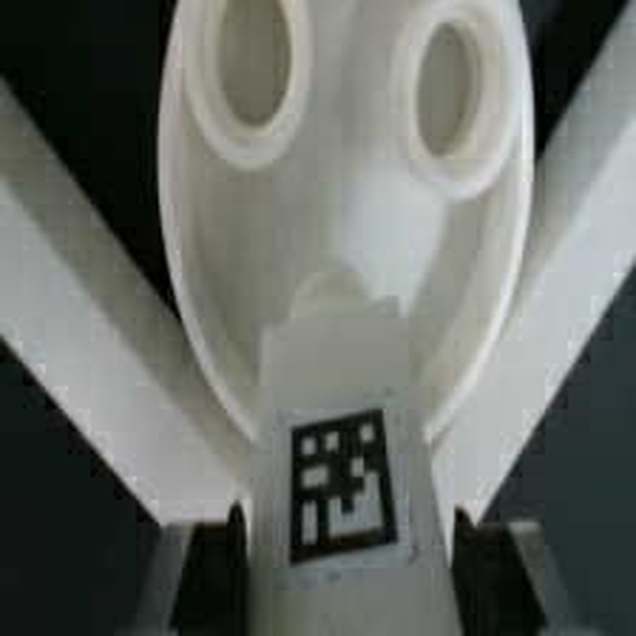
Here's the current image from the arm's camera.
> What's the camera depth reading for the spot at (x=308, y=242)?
14.3 centimeters
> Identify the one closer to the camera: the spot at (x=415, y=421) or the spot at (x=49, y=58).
the spot at (x=415, y=421)
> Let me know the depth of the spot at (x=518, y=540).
6.9 centimeters
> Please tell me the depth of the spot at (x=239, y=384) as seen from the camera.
13.4 centimeters
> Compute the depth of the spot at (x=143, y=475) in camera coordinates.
13.0 centimeters
